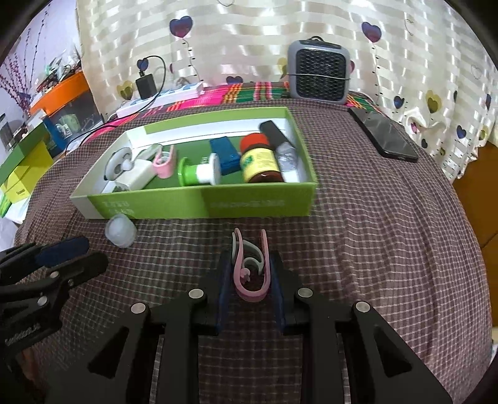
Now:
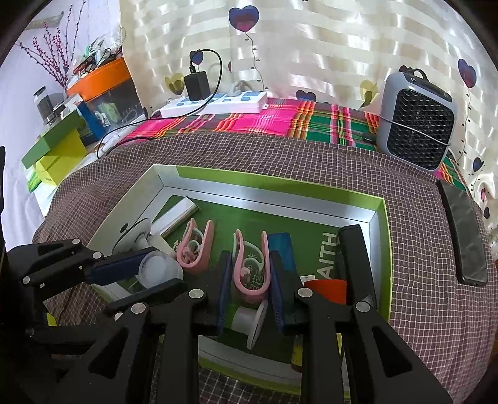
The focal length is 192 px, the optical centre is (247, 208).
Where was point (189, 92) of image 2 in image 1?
[140, 92]
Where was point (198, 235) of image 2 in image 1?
[166, 153]
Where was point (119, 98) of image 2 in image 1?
[78, 109]
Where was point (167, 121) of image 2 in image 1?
[124, 119]
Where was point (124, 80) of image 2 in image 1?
[83, 91]
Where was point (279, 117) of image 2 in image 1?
[214, 96]
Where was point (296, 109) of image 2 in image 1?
[227, 90]
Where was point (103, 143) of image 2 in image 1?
[68, 150]
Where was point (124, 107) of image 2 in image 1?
[83, 117]
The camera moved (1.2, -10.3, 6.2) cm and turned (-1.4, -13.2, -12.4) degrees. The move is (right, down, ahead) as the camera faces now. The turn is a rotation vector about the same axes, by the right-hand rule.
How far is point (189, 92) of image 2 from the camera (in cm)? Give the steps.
In image 1: (140, 92)
Lens distortion: too large to triangulate
Depth ≈ 35.9 cm
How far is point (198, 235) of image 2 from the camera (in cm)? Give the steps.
In image 1: (166, 153)
Lens distortion: too large to triangulate
Depth ≈ 15.3 cm
